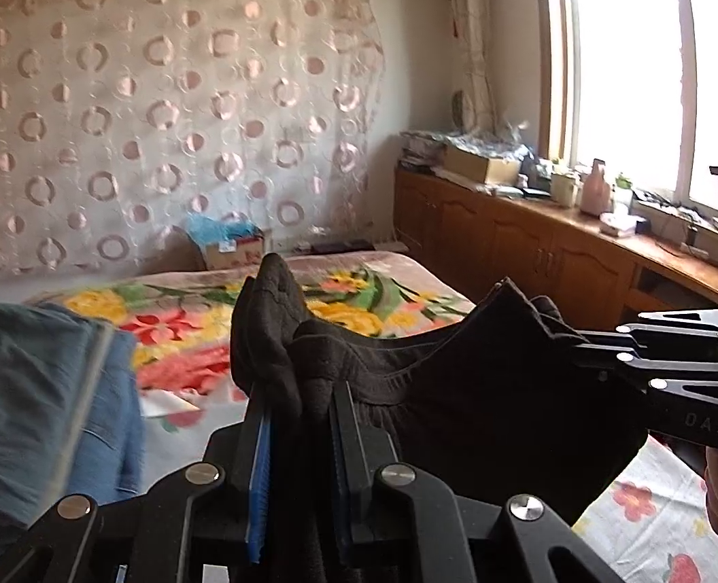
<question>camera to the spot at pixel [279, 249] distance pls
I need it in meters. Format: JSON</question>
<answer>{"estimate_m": 2.09}</answer>
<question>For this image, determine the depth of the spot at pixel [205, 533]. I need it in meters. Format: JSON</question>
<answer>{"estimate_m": 0.06}</answer>
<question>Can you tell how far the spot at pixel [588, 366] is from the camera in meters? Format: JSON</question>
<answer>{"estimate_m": 0.16}</answer>
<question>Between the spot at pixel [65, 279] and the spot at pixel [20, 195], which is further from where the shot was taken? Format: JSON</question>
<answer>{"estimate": "spot at pixel [65, 279]"}</answer>
